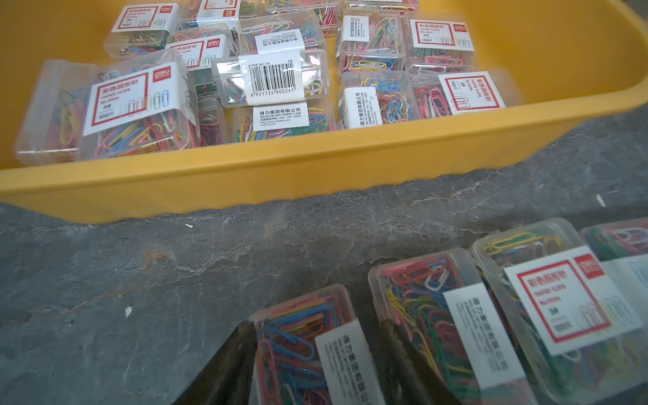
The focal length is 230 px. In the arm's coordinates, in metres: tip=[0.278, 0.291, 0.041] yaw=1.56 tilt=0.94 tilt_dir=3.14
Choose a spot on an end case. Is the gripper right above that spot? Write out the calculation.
End case: at (301, 336)
Going straight down, the gripper lands at: (319, 331)
Gap right in the image ≈ -0.008 m
Gap up in the image ≈ -0.002 m
Image right, in the arm's axes = (cos(yaw), sin(yaw)) = (cos(1.56), sin(1.56)) = (0.011, 1.000)
Image up, in the arm's axes = (-sin(yaw), cos(yaw)) = (-1.000, 0.011)
Move = gap right · image right + gap up · image up = -0.008 · (0.011, 1.000) + (-0.002) · (-1.000, 0.011) = (0.002, -0.008) m
Target = tip + move = (0.278, 0.291) + (0.002, -0.008) = (0.280, 0.283) m
Distance to move = √(0.002² + (-0.008)²) = 0.008 m
Lined up (within 0.02 m)? 0.008 < 0.02, so yes
